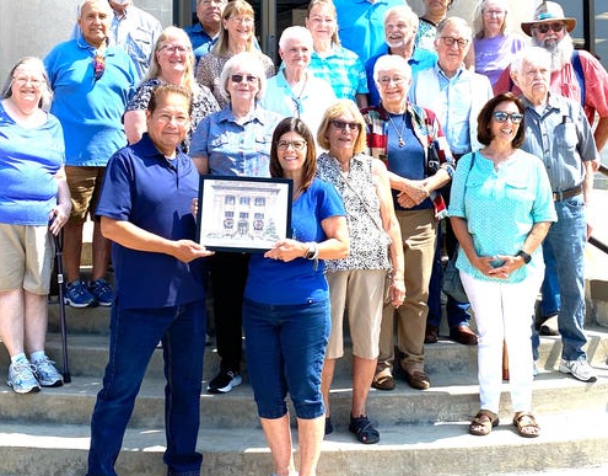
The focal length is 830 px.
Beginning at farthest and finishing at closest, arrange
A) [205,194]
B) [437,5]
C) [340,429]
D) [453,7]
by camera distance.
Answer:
[453,7], [437,5], [340,429], [205,194]

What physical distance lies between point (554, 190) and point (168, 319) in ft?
8.67

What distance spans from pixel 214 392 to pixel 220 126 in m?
1.59

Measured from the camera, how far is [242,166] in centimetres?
456

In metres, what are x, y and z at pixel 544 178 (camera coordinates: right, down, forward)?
(1.41, -0.35, 4.92)

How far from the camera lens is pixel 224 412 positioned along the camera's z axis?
16.2ft

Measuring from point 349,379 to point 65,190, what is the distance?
2147 millimetres

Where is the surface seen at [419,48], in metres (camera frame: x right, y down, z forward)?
(0.84, -1.37, 6.04)

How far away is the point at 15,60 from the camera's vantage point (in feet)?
26.1

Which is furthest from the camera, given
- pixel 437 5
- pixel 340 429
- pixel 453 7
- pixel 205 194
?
pixel 453 7

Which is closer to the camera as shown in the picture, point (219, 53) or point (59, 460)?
point (59, 460)

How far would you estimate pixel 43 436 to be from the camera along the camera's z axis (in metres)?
4.68

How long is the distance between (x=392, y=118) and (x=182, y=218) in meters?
1.66

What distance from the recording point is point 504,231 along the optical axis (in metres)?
4.78

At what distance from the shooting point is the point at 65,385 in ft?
16.7

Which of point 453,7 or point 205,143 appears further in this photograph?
point 453,7

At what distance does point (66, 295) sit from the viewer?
5.65 metres

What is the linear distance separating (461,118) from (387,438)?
6.81 feet

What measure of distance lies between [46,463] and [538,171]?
127 inches

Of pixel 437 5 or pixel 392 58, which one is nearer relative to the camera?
pixel 392 58

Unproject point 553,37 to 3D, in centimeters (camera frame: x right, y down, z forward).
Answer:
(168, -135, 563)

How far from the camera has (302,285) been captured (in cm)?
403

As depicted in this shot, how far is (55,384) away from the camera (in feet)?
16.6
